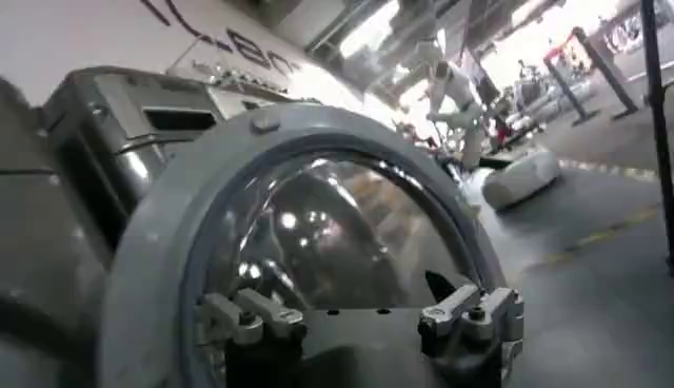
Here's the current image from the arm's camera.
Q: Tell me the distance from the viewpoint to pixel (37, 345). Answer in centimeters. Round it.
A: about 31cm
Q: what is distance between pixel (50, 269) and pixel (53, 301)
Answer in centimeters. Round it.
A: about 3cm
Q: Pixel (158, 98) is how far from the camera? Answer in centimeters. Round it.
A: about 54cm
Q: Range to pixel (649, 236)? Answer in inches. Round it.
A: about 51in
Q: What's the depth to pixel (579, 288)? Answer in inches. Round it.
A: about 50in
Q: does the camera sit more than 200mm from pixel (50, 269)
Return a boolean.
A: true
